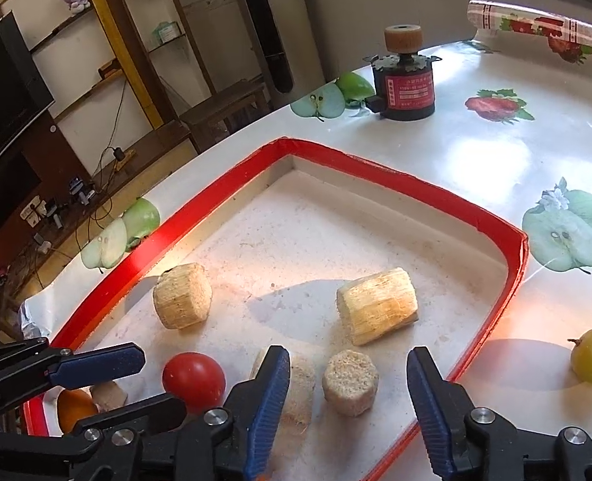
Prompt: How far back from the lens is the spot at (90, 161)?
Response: 1693 millimeters

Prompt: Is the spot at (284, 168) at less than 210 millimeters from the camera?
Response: no

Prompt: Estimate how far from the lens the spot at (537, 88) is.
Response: 280 millimeters

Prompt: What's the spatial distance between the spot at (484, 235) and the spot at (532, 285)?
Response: 40 millimeters

